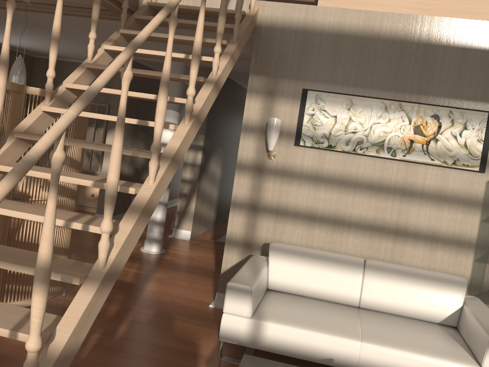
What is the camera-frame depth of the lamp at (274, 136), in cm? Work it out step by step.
Edges: (275, 117), (269, 159)
Real span parallel to the image plane ≈ 35.6 cm
Span in the image = √((275 − 269)² + (159 − 117)²) = 42 px
Focal length ≈ 480 px
Depth = focal length × real span / span in the image = 480 × 35.6 / 42 = 406.9 cm
